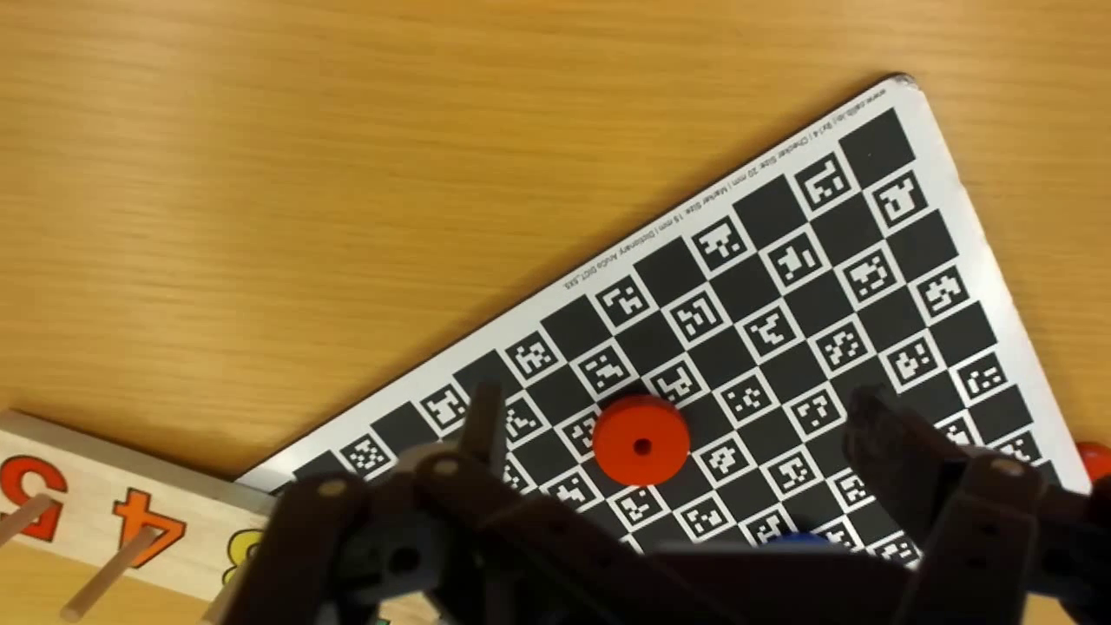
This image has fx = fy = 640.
Q1. From the middle of the image, which direction, left or right, should a sideways sweep go so that it meets the black-and-white checkered board at (788, 298) on its way to the border?
A1. right

Q2. For someone behind the camera facing the same way, is the black-and-white checkered board at (788, 298) on their left-hand side?
A2. no

